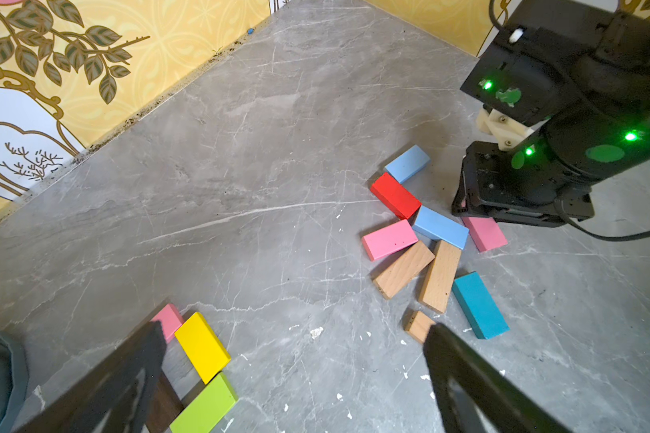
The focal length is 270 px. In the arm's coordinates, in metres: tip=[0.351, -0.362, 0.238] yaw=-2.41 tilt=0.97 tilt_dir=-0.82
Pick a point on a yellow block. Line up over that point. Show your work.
Yellow block: pixel (200, 345)
Where the gripper would land: (294, 338)
Error right in the picture ≈ -0.100 m
Error up in the picture ≈ -0.006 m
Picture right, in the arm's axes = (cos(yaw), sin(yaw)) = (cos(-2.41), sin(-2.41)) = (-0.744, -0.668)
Picture up, in the arm's axes = (-sin(yaw), cos(yaw)) = (0.668, -0.744)
Move = error right × picture right + error up × picture up = -0.100 × (-0.744, -0.668) + (-0.006) × (0.668, -0.744) = (0.070, 0.071) m
Goal = tip + move = (0.351, -0.362) + (0.070, 0.071) = (0.421, -0.291) m
Length of the move = √(0.070² + 0.071²) = 0.100 m
Lined up already (within 0.02 m)? 0.100 ≥ 0.02, so no
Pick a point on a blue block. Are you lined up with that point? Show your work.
Blue block: pixel (440, 227)
Where the gripper would land: (294, 338)
Error right in the picture ≈ 0.180 m
Error up in the picture ≈ 0.112 m
Picture right, in the arm's axes = (cos(yaw), sin(yaw)) = (cos(-2.41), sin(-2.41)) = (-0.744, -0.668)
Picture up, in the arm's axes = (-sin(yaw), cos(yaw)) = (0.668, -0.744)
Move = error right × picture right + error up × picture up = 0.180 × (-0.744, -0.668) + 0.112 × (0.668, -0.744) = (-0.059, -0.204) m
Goal = tip + move = (0.351, -0.362) + (-0.059, -0.204) = (0.292, -0.566) m
Length of the move = √((-0.059)² + (-0.204)²) = 0.212 m
Lined up (within 0.02 m)? 0.212 ≥ 0.02, so no
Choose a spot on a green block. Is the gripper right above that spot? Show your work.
Green block: pixel (206, 406)
Where the gripper would land: (294, 338)
Error right in the picture ≈ -0.087 m
Error up in the picture ≈ -0.055 m
Picture right, in the arm's axes = (cos(yaw), sin(yaw)) = (cos(-2.41), sin(-2.41)) = (-0.744, -0.668)
Picture up, in the arm's axes = (-sin(yaw), cos(yaw)) = (0.668, -0.744)
Move = error right × picture right + error up × picture up = -0.087 × (-0.744, -0.668) + (-0.055) × (0.668, -0.744) = (0.028, 0.099) m
Goal = tip + move = (0.351, -0.362) + (0.028, 0.099) = (0.379, -0.263) m
Length of the move = √(0.028² + 0.099²) = 0.103 m
Lined up (within 0.02 m)? 0.103 ≥ 0.02, so no
